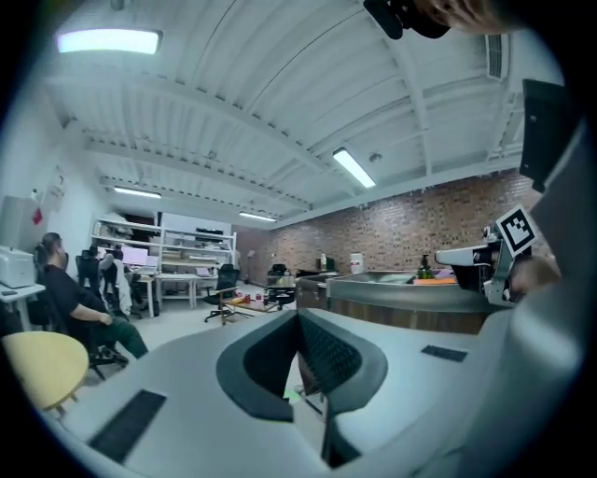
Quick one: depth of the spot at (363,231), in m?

Looks like 3.977 meters.

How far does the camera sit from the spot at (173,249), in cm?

Close to 423.7 centimeters.

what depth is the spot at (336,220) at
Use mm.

4765 millimeters from the camera.

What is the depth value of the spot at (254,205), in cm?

The spot at (254,205) sits about 602.0 centimeters away.

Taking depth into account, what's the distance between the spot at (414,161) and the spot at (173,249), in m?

approx 8.035 meters

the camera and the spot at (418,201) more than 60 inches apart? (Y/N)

Y

